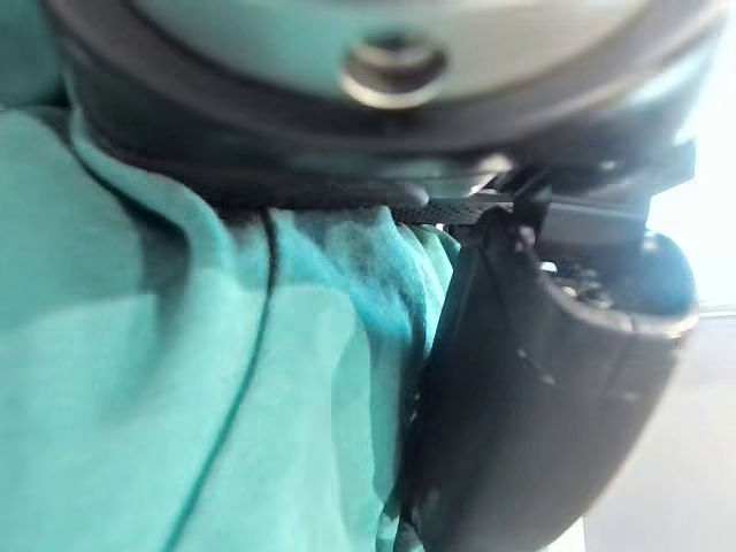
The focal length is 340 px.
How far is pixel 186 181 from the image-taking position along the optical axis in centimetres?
6.0

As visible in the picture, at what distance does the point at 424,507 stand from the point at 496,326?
4.4 centimetres

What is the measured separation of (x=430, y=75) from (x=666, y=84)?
0.029m

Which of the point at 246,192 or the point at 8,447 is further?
the point at 246,192

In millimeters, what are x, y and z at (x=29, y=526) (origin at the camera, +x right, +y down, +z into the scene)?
(-39, 26, 36)

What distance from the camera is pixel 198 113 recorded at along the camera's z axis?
0.160 ft

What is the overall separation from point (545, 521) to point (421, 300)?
0.050 meters

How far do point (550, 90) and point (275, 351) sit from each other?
0.187 feet

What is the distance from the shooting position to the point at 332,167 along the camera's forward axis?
0.058 metres

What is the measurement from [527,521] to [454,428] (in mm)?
19

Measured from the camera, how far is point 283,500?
0.056 meters

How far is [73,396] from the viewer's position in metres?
0.044

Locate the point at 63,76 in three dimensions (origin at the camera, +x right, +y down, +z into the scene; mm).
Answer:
(-49, -33, 51)

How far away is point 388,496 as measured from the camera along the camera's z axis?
78 mm

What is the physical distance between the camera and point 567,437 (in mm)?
53

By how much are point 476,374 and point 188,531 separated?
0.050 m

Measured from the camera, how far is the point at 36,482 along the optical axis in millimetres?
38

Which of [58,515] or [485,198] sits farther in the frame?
[485,198]

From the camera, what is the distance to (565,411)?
5.2 centimetres

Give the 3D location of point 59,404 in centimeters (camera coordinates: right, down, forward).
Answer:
(-4.1, 1.4, 4.3)

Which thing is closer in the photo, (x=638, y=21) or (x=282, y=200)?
(x=638, y=21)
